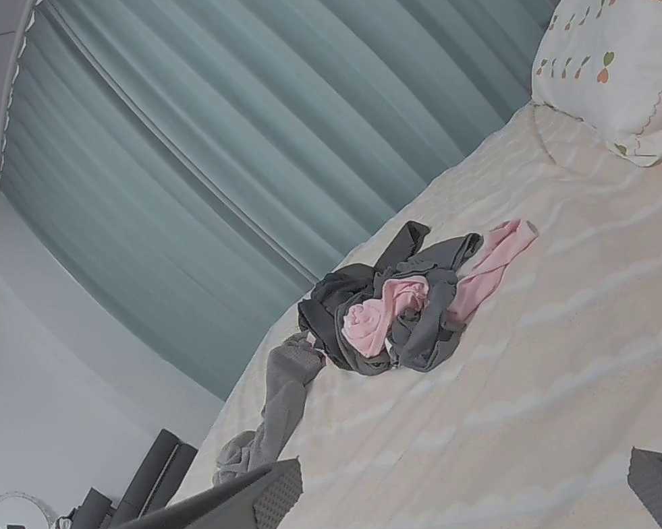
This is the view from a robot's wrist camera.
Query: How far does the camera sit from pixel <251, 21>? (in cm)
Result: 133.8 cm
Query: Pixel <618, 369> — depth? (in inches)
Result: 6.4 in
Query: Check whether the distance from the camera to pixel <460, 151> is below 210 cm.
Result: Yep
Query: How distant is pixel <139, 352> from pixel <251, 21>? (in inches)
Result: 92.4 in
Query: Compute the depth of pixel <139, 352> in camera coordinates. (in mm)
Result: 2640 mm
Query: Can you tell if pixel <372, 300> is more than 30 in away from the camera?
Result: Nope
